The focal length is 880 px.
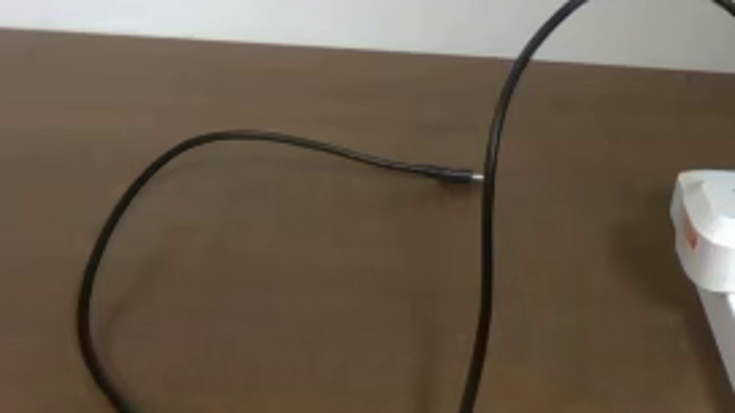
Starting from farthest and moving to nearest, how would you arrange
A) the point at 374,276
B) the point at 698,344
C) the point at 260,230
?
the point at 260,230 → the point at 374,276 → the point at 698,344

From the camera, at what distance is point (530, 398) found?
34.2 cm

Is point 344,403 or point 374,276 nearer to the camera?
point 344,403

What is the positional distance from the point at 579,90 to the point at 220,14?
0.251 m

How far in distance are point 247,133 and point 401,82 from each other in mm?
119

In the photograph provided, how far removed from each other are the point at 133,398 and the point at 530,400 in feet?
0.489

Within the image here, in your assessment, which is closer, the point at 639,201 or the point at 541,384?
the point at 541,384

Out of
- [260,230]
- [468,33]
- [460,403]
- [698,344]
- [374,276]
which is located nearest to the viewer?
[460,403]

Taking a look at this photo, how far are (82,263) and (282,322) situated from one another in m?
0.100

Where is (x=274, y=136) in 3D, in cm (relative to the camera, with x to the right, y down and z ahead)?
(-5.1, -4.1, 51.0)

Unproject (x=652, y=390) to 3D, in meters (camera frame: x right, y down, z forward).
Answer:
(0.114, 0.074, 0.343)

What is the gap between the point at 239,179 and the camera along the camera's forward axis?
47.5 centimetres

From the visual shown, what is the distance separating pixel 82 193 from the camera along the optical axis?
461 mm

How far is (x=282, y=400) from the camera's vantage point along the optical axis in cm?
34.2

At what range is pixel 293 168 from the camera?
1.587 ft

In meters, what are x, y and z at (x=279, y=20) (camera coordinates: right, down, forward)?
(-0.059, -0.129, 0.613)

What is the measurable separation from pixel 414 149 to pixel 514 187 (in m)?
0.065

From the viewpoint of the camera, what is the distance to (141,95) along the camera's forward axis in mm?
552

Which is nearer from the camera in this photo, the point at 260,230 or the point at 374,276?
the point at 374,276

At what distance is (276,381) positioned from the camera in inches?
13.80

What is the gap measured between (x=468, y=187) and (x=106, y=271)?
0.183m

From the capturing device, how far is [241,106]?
544 millimetres

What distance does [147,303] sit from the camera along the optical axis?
0.390m
